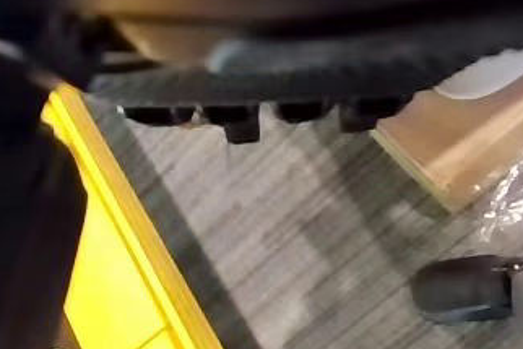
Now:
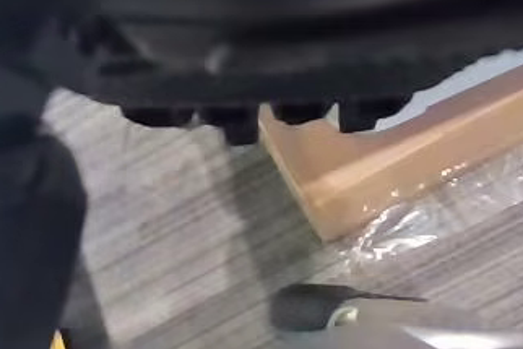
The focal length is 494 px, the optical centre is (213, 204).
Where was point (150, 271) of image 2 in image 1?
[282, 278]
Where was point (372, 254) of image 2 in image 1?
[509, 215]
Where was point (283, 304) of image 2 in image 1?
[426, 285]
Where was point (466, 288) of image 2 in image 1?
out of view
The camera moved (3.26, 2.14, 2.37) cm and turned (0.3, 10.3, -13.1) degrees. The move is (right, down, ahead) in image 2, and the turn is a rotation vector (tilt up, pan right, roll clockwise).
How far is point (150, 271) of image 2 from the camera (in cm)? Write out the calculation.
In image 1: (282, 278)
Lens distortion: small
Corrected for the turn = (282, 278) rotated by (-0.3, -10.3, 13.1) degrees = (175, 284)
Parallax in x = 175 - 150 = 25 px
Pixels from centre = 175 - 213 = -38 px
Depth = (focal length · move right - pixels from centre · move ahead) / parallax = (494 · 3.26 - (-38) · 2.37) / 25 = (1610.44 - (-90.06)) / 25 = 1700.5 / 25 = 68.0 cm
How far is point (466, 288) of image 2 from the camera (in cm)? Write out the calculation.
In image 1: out of view, so can't triangulate
Depth ≈ 58.7 cm
